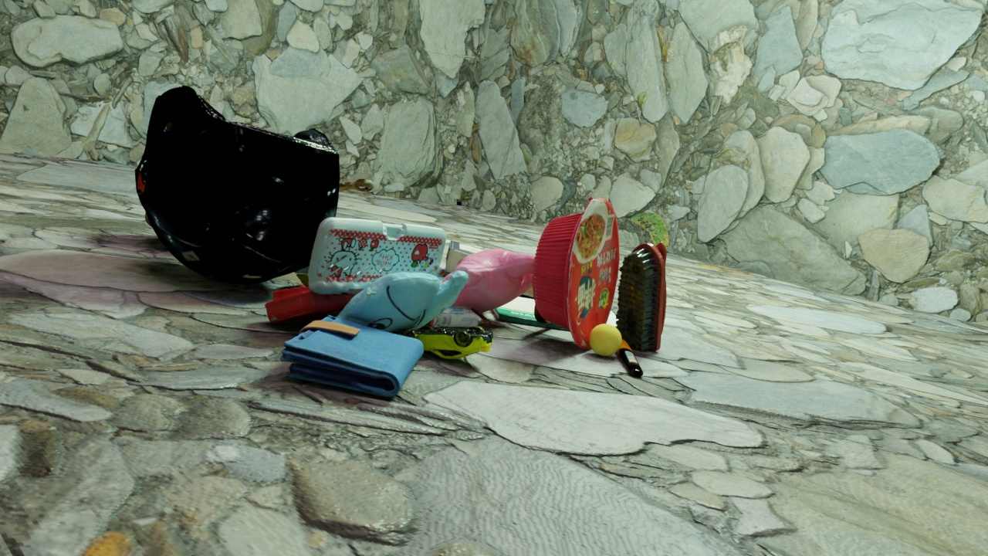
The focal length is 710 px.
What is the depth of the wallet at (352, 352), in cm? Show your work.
Edge pixels: (285, 342), (412, 370)
Real span ≈ 11.9 cm
Apparent span = √((412 - 285)² + (370 - 342)²) = 130 px
Depth = focal length · real span / apparent span = 710 · 11.9 / 130 = 65.0 cm
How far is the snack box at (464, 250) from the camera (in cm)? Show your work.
Edge pixels: (445, 264), (531, 290)
Real span ≈ 16.0 cm
Apparent span = √((531 - 445)² + (290 - 264)²) = 90 px
Depth = focal length · real span / apparent span = 710 · 16.0 / 90 = 126.2 cm
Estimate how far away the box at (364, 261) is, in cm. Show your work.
Edge pixels: (266, 305), (446, 237)
Real span ≈ 21.8 cm
Apparent span = √((446 - 266)² + (305 - 237)²) = 192 px
Depth = focal length · real span / apparent span = 710 · 21.8 / 192 = 80.6 cm
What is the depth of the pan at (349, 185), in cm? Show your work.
Edge pixels: (144, 216), (373, 184)
Real span ≈ 36.5 cm
Apparent span = √((373 - 144)² + (216 - 184)²) = 231 px
Depth = focal length · real span / apparent span = 710 · 36.5 / 231 = 112.2 cm
